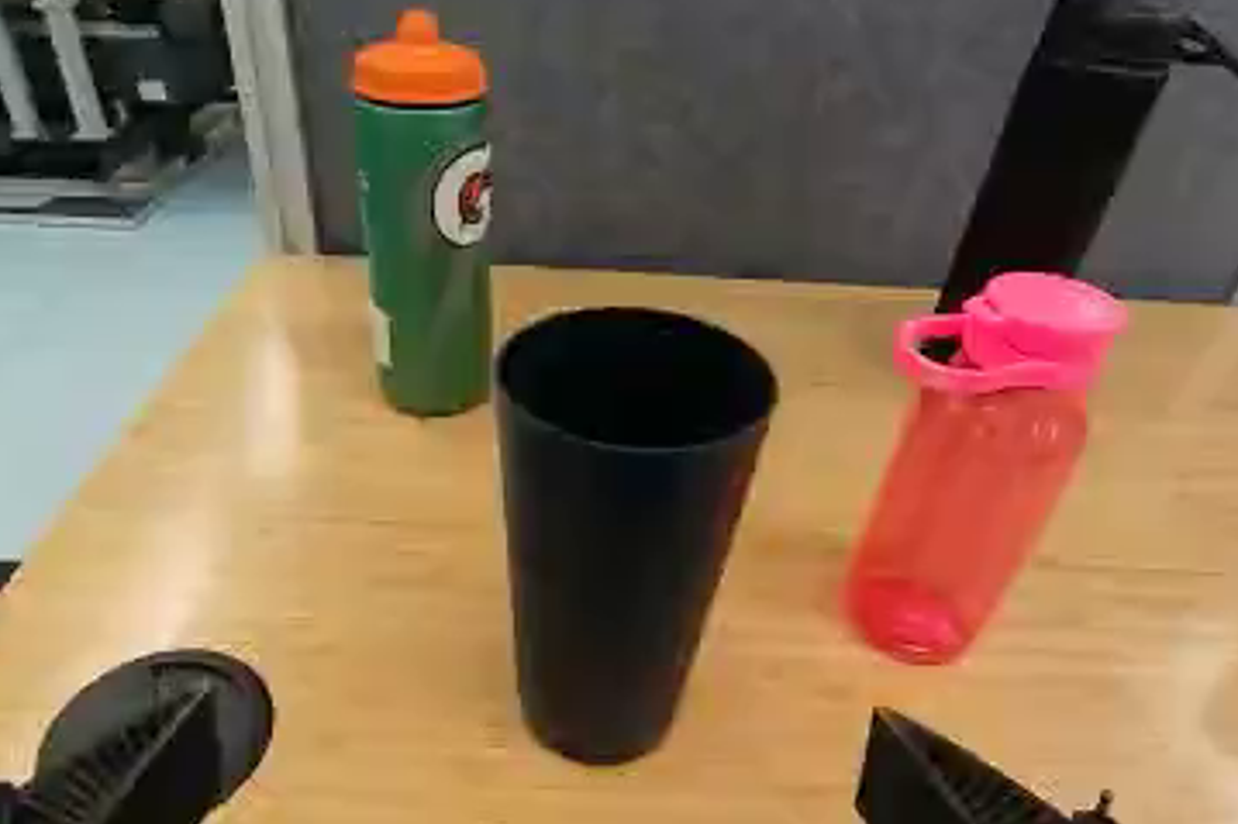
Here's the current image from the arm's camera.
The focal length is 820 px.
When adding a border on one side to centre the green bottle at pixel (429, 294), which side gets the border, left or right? Left
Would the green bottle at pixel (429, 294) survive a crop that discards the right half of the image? Yes
